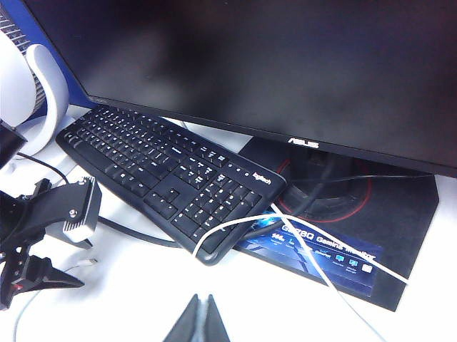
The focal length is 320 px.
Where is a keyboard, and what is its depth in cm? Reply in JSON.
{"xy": [191, 185], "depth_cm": 45.2}
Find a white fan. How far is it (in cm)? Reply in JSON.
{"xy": [32, 78], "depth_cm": 52.1}
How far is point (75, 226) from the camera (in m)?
0.32
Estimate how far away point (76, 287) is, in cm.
38.7
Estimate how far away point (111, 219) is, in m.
0.48
